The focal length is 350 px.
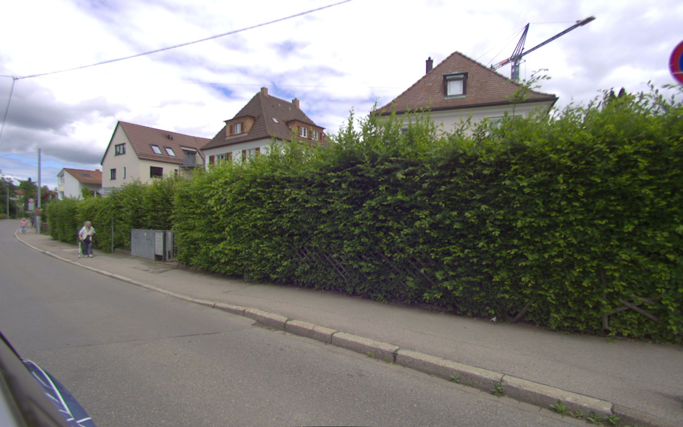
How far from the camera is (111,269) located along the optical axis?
11.9 metres

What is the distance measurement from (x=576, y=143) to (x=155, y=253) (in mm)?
13084

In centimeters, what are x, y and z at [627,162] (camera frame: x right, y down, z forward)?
(339, -57, 413)

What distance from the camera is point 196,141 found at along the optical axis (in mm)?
51536

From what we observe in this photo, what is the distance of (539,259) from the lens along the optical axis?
15.0ft

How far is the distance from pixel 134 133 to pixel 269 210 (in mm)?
43650

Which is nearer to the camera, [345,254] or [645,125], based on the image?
[645,125]

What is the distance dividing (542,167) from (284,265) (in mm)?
4957

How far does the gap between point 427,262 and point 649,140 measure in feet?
10.1

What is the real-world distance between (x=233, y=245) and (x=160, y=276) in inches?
113

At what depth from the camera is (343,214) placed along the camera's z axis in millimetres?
6662

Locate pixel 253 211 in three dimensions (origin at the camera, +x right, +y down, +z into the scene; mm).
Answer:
(-2051, -12, 8751)

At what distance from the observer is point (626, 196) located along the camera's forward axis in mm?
4099

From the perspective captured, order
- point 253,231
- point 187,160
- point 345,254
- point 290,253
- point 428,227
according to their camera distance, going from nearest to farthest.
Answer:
point 428,227 → point 345,254 → point 290,253 → point 253,231 → point 187,160

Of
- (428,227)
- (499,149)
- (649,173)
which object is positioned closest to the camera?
(649,173)

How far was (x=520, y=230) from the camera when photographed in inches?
194

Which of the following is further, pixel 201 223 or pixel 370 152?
pixel 201 223

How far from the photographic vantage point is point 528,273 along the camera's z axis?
4.64 metres

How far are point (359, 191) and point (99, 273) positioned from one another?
9403mm

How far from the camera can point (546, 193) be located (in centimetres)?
459

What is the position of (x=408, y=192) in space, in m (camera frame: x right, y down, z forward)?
(1.19, -0.32, 5.83)

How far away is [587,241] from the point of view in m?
4.24
